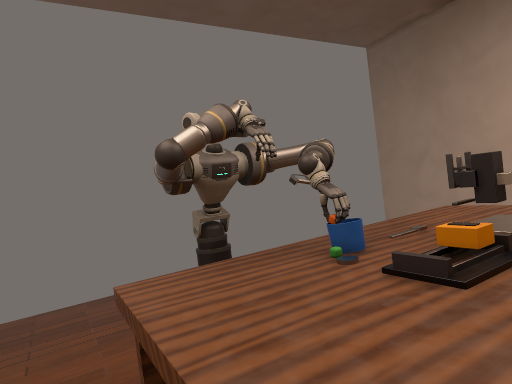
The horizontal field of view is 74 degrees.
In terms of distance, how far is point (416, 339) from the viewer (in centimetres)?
45.1

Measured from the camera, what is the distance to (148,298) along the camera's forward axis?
0.781 metres

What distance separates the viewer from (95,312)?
10.938ft

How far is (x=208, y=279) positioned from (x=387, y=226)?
0.793 m

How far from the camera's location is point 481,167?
1015mm

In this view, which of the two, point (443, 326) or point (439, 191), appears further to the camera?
point (439, 191)

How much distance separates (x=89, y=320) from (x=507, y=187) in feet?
13.963

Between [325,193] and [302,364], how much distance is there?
0.647 metres

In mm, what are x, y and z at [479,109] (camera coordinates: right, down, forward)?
(2338, -863, 3555)

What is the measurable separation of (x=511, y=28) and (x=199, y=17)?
9.827 ft

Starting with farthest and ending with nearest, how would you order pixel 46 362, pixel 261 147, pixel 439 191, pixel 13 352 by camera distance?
pixel 439 191 > pixel 13 352 > pixel 46 362 > pixel 261 147

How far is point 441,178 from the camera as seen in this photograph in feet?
13.078

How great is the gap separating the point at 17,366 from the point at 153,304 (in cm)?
239.0

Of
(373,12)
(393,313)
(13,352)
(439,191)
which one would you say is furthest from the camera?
(439,191)

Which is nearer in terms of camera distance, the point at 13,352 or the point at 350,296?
the point at 350,296

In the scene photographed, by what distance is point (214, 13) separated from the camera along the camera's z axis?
3.300m

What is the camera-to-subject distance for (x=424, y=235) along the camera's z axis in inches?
42.89

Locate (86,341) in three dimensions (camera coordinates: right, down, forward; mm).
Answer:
(-1325, 1168, 2655)

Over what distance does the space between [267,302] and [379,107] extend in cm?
448.0

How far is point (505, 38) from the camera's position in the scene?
328.6 centimetres

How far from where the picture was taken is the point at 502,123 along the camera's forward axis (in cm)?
339.2

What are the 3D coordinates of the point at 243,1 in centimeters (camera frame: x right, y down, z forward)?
(-11.6, -176.6, 314.9)

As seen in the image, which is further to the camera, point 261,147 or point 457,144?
point 457,144
